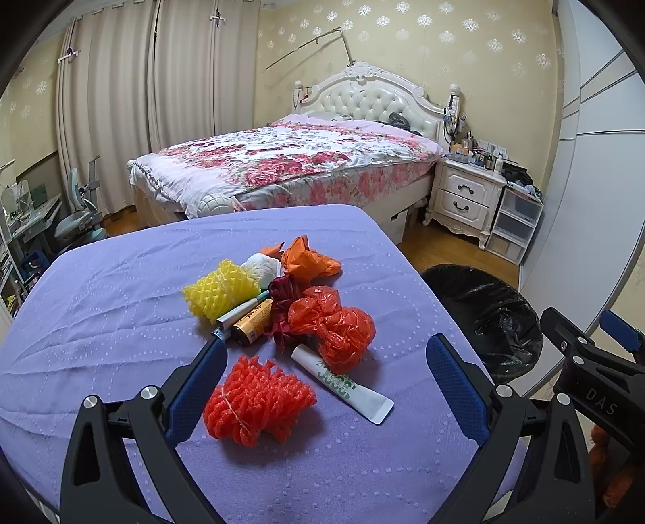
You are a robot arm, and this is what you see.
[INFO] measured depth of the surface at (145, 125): 67.1 inches
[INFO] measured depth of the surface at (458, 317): 18.6 inches
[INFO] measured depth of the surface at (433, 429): 6.1 inches
